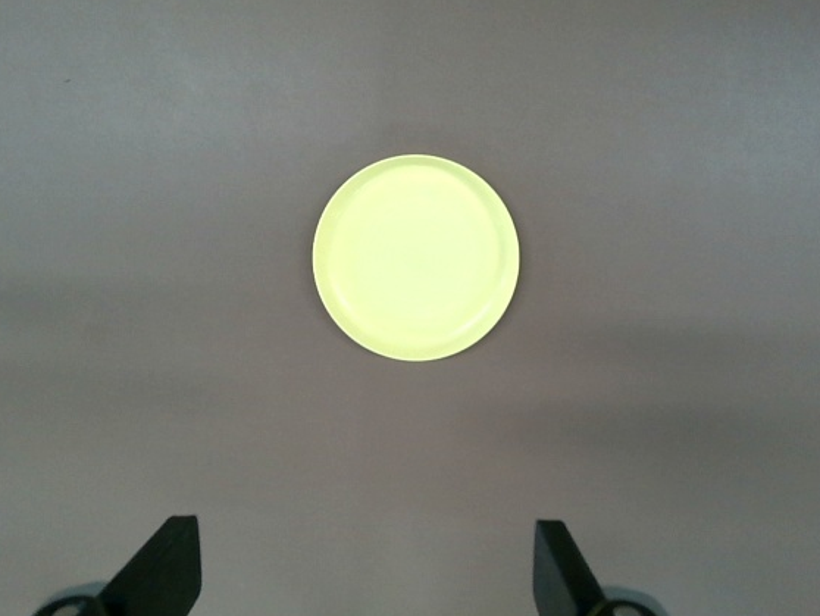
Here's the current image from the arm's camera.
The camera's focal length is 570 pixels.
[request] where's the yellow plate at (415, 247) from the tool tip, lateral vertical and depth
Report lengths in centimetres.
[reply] In the tool frame, the yellow plate is offset from the fingertips by 2 centimeters right, 9 centimeters up and 37 centimeters forward.
